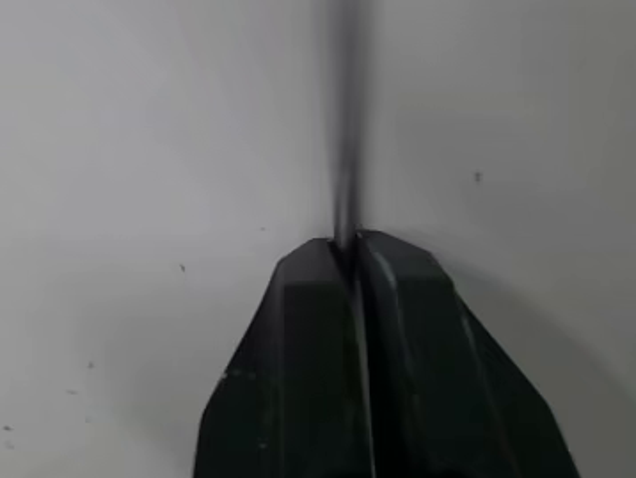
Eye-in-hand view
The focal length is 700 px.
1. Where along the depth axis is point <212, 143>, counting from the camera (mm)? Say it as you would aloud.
one hundred five millimetres
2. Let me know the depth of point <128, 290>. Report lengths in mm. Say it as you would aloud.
one hundred eight millimetres
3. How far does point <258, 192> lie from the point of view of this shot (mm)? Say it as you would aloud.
one hundred five millimetres
